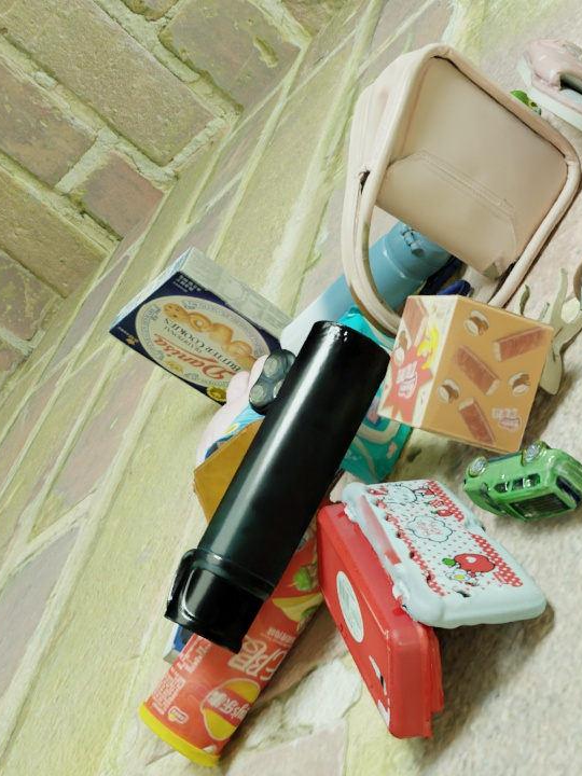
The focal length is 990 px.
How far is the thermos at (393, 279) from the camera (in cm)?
100.3
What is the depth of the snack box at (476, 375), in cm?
70.4
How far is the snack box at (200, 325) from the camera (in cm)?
118.1
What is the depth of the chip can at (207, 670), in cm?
75.6
